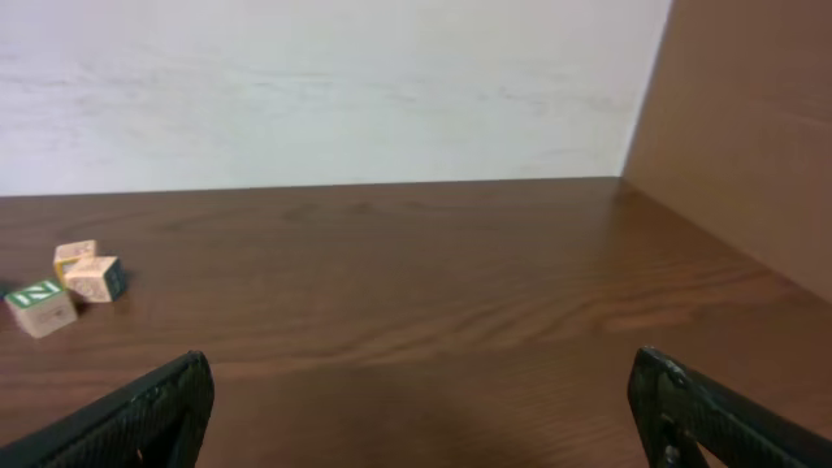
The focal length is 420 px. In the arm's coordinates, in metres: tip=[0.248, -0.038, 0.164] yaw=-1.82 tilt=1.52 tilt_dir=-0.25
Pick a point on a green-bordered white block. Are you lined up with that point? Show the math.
Green-bordered white block: at (42, 306)
Spot straight below the gripper: below the image
Gap right in the image: about -0.282 m
Gap up in the image: about 0.188 m
Image right, in the arm's axes = (cos(yaw), sin(yaw)) = (cos(-1.82), sin(-1.82)) = (-0.247, -0.969)
Image up, in the arm's axes = (-sin(yaw), cos(yaw)) = (0.969, -0.247)
Move = gap right * image right + gap up * image up = -0.282 * (-0.247, -0.969) + 0.188 * (0.969, -0.247) = (0.252, 0.227) m
New position = tip + move = (0.248, -0.038) + (0.252, 0.227) = (0.500, 0.189) m
Length of the move = sqrt(0.252^2 + 0.227^2) = 0.339 m
Lined up (within 0.02 m)? 0.339 >= 0.02, so no
